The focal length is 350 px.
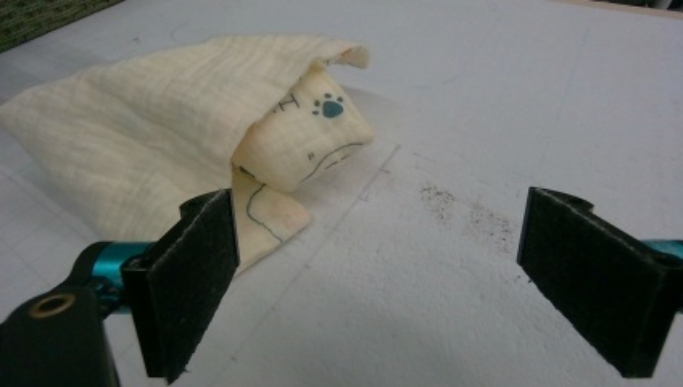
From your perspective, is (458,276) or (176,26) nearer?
(458,276)

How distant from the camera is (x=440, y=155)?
0.20 m

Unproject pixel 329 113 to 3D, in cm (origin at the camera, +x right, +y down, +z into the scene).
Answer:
(-0.6, -3.8, 16.9)

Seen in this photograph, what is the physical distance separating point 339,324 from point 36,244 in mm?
163

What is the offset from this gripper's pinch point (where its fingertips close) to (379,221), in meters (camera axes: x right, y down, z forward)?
(0.010, 0.008, 0.063)

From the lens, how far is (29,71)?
308 mm

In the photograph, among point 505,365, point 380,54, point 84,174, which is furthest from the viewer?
point 380,54

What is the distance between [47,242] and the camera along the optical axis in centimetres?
18.0

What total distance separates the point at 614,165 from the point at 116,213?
10.30 inches

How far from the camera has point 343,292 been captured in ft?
0.50

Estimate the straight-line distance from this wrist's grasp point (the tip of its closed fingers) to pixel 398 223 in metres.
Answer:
0.07

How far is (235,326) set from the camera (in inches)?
5.69

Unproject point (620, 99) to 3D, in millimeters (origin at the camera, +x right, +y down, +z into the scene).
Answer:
(185, -62, 230)

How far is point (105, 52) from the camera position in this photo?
12.78 inches

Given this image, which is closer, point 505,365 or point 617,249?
point 617,249

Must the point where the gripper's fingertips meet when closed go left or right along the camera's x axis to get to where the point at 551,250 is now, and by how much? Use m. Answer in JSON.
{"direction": "right", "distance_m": 0.041}

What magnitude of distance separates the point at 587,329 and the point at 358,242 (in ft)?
0.34

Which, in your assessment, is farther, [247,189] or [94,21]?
[94,21]

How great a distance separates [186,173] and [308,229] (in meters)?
0.07

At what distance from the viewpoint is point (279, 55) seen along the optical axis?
0.576ft

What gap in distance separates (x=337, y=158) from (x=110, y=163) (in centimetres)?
11.4

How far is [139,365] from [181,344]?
9.1cm

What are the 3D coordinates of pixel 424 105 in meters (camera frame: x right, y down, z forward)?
(0.057, -0.059, 0.238)

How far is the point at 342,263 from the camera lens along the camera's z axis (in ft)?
0.53

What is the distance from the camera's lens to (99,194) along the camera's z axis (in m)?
0.17

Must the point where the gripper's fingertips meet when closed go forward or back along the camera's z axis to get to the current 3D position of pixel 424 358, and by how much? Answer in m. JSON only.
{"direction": "forward", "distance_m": 0.020}

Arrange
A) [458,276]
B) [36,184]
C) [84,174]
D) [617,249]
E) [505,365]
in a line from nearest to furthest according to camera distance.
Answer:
[617,249] < [505,365] < [458,276] < [84,174] < [36,184]
